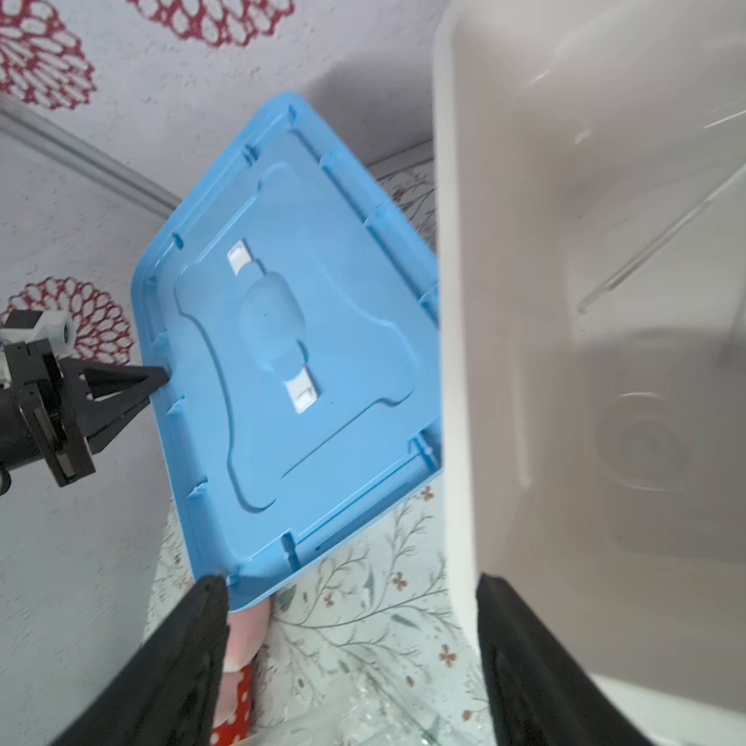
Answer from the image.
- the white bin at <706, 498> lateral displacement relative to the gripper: 21 cm to the right
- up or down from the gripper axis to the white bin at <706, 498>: down
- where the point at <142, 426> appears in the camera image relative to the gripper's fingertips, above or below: above
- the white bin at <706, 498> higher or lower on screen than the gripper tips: higher
